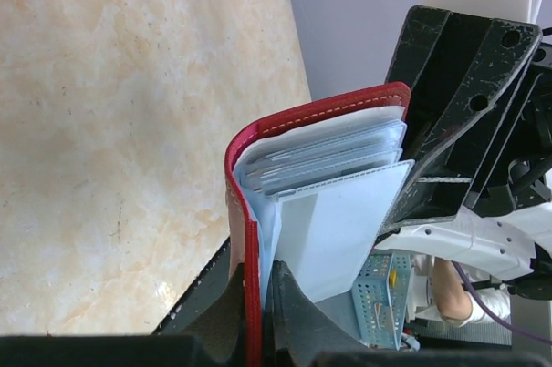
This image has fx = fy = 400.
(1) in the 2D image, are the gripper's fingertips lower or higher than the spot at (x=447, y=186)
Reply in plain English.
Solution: In the 2D image, the gripper's fingertips appear lower than the spot at (x=447, y=186).
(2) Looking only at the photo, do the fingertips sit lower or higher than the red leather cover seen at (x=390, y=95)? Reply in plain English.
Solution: In the photo, the fingertips appear lower than the red leather cover seen at (x=390, y=95).
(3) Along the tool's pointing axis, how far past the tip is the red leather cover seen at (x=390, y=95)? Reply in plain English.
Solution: 38mm ahead.
